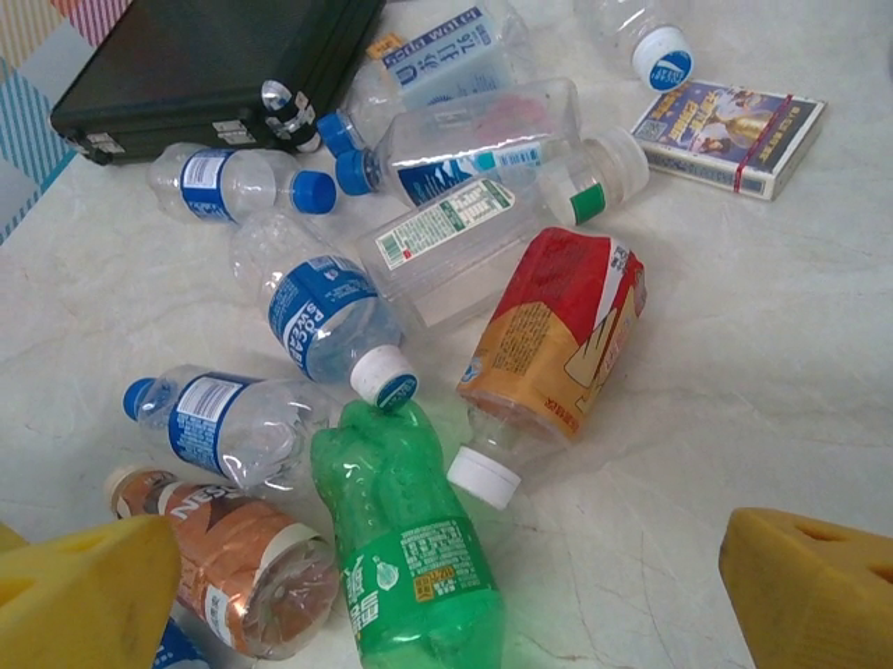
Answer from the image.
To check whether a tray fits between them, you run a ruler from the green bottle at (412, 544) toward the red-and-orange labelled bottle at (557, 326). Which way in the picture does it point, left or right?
Right
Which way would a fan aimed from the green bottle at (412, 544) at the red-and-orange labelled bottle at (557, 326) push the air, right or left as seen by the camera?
Right
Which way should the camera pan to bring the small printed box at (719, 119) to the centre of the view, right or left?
Right
